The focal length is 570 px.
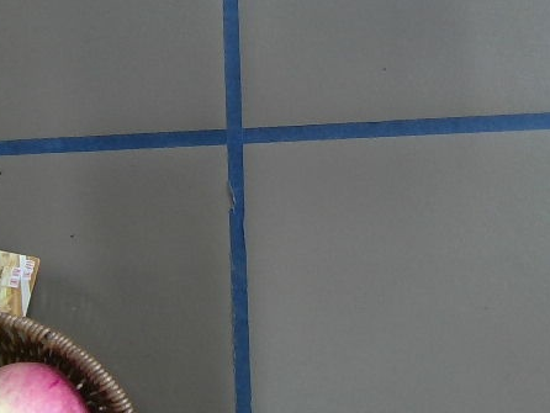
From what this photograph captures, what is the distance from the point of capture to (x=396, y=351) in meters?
0.36

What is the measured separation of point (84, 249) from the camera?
37.4 centimetres

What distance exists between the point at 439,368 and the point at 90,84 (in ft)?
0.95

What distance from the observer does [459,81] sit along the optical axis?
35.7 cm

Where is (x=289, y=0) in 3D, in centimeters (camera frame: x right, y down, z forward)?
(0.9, -13.3, 36.2)

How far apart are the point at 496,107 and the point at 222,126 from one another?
17.2cm

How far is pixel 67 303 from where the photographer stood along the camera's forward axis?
375 millimetres

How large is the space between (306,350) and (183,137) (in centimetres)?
15.8

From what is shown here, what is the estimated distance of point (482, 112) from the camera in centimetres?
35.6

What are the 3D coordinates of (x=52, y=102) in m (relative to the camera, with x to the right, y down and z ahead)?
(-0.148, -0.069, 0.374)

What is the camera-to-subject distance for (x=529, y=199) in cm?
35.5

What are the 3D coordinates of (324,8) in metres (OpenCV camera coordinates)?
(0.032, -0.127, 0.361)

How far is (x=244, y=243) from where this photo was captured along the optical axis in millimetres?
368

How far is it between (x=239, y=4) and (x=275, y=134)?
3.48 inches

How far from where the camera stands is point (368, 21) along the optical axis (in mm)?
359

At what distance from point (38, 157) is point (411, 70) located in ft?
0.82

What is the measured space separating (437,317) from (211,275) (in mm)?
144

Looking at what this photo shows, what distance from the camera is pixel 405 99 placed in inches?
14.13
